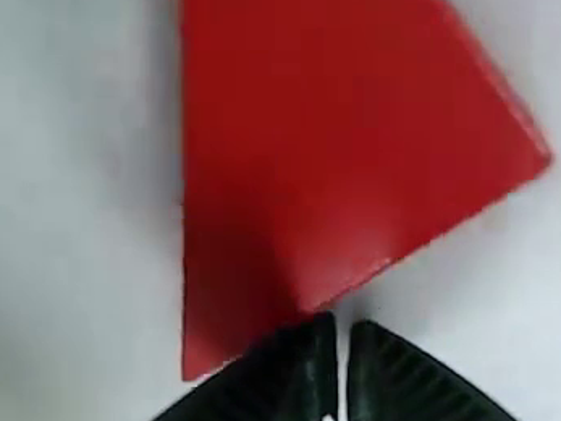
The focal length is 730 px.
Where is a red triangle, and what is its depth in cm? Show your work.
Location: (354, 125)
Opposite edges: (185, 110), (521, 107)
Apparent span = √((521 − 185)² + (110 − 107)²) = 336 px
True span ≈ 4.7 cm
Depth = focal length × true span ÷ apparent span = 730 × 4.7 ÷ 336 = 10.2 cm
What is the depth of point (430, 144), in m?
0.101
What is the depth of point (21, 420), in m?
0.136
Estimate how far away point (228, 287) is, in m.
0.116
